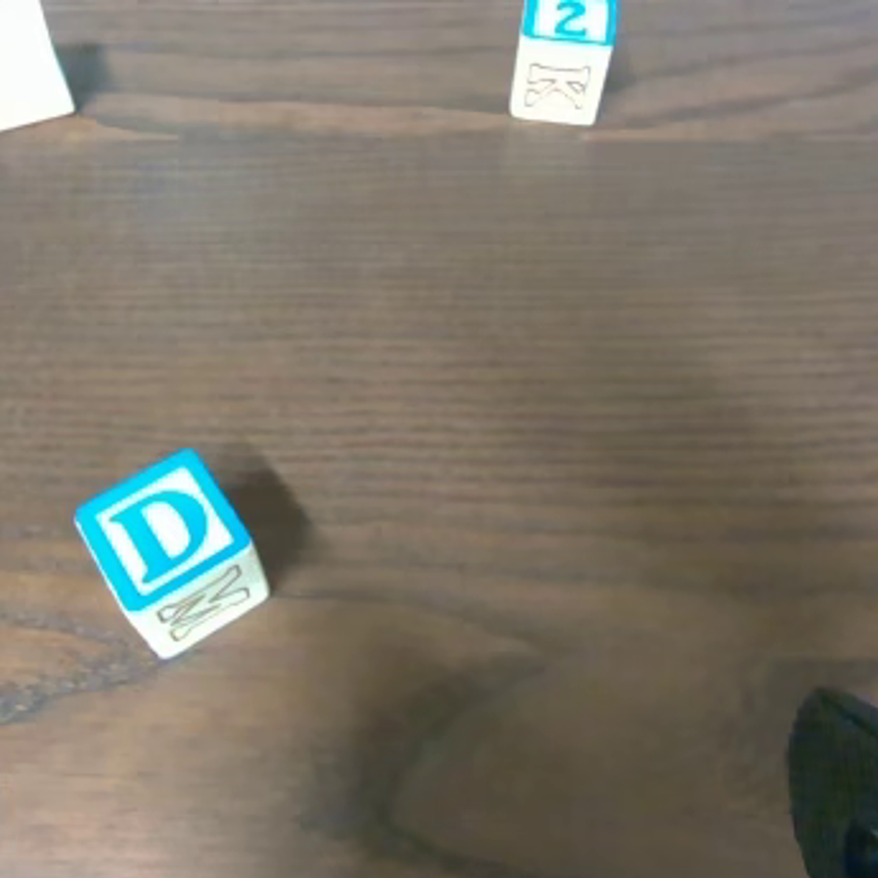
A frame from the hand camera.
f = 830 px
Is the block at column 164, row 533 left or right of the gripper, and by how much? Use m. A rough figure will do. Left: 0.05 m.
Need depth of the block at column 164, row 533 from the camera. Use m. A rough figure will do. 0.18 m.
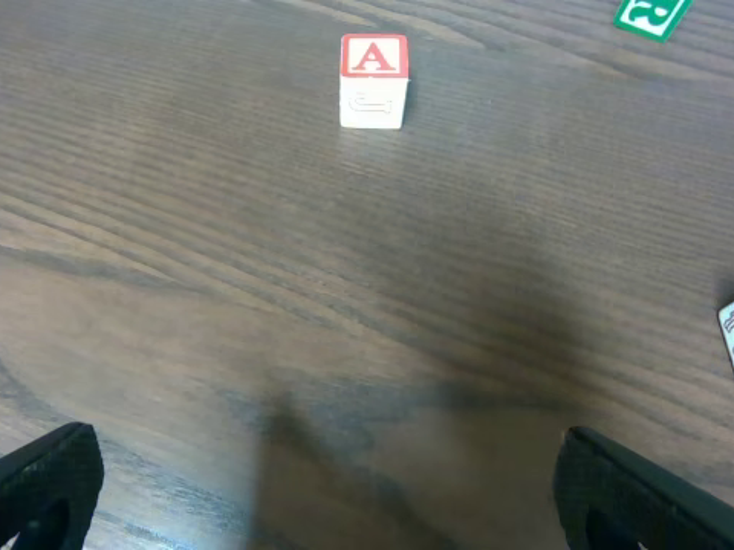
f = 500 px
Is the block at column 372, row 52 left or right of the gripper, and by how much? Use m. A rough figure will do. Right: 0.02 m.
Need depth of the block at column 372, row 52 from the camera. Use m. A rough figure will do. 0.22 m.
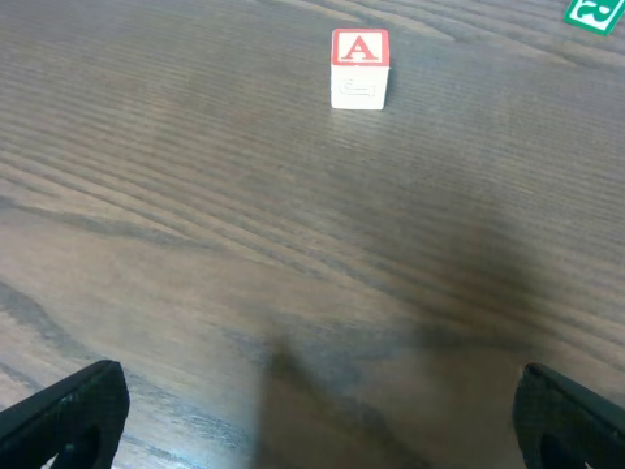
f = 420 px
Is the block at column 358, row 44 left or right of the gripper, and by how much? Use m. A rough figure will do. Right: 0.02 m.
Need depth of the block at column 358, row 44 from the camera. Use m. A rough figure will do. 0.22 m.
